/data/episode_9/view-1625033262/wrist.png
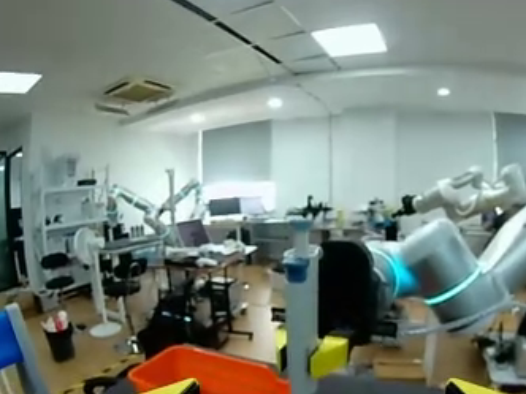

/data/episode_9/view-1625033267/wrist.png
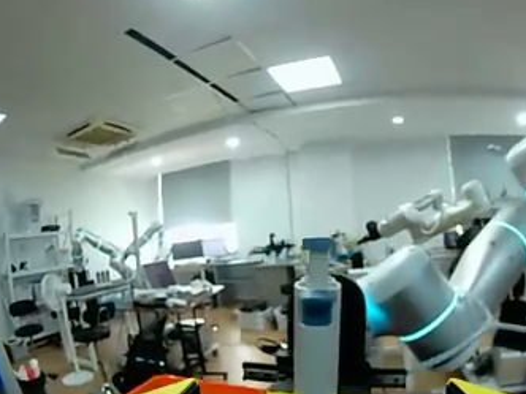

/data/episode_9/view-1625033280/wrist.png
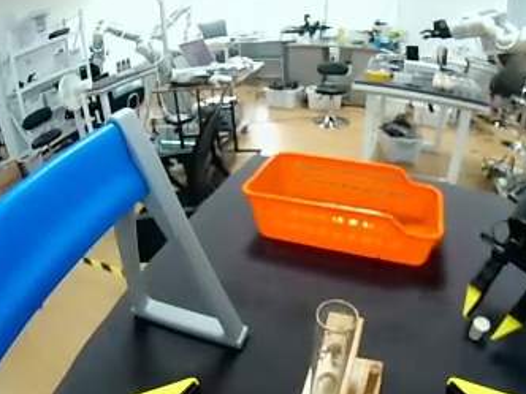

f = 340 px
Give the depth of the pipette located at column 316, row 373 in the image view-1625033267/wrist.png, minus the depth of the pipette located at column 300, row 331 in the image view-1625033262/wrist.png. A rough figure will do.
-0.1m
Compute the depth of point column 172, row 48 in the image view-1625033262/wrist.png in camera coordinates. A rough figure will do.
3.0m
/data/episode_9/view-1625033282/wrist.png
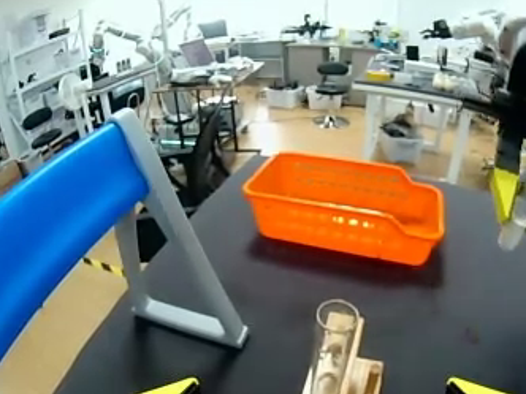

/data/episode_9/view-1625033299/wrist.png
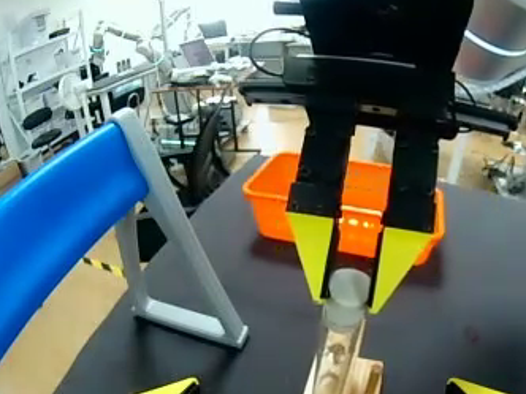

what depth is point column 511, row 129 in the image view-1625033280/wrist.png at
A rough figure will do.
3.3m
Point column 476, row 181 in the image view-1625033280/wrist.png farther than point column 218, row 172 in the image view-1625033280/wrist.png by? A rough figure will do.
0.8m
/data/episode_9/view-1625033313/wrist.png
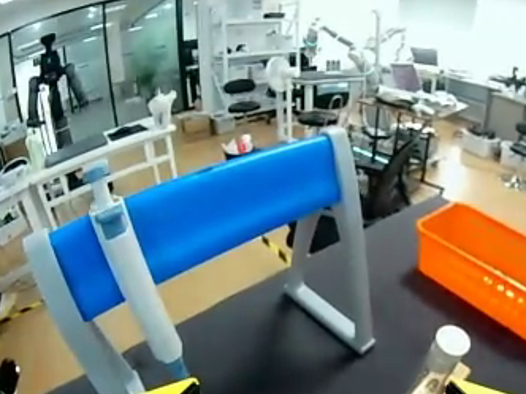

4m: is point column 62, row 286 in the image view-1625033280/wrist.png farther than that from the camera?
no
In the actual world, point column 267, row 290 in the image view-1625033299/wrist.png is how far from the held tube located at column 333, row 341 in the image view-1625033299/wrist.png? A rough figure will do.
0.3m
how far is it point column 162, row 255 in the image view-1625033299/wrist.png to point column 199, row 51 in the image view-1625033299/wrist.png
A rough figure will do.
2.0m
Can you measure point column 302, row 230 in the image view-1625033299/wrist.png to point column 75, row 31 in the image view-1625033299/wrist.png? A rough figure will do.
5.2m
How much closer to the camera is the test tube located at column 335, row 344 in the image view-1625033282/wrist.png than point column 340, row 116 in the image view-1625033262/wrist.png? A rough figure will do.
5.0m
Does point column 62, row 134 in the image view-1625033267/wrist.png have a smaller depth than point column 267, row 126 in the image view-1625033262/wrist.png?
yes
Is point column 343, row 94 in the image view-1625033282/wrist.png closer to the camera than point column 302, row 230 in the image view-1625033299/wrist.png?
no
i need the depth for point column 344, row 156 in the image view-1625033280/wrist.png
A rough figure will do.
2.6m
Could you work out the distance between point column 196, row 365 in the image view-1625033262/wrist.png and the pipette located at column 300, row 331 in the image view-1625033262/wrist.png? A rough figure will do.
0.5m
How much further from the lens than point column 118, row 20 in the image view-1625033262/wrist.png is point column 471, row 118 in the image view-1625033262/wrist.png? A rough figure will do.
2.1m
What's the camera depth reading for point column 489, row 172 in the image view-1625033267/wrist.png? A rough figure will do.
4.4m
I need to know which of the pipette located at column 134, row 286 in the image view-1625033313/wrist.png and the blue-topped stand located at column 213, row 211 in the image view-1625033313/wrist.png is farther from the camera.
the blue-topped stand
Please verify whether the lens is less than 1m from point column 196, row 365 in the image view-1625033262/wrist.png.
yes
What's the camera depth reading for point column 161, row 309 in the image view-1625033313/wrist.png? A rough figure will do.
0.2m
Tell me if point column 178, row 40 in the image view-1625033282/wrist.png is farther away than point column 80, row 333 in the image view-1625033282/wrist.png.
yes
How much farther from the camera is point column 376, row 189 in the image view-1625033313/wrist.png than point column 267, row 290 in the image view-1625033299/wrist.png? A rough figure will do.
0.6m
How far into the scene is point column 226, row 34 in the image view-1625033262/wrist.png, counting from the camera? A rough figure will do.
2.8m
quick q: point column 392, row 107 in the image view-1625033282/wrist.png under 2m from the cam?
no
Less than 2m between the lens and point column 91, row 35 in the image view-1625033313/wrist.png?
no
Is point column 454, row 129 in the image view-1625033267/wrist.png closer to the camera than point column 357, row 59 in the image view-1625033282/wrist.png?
no
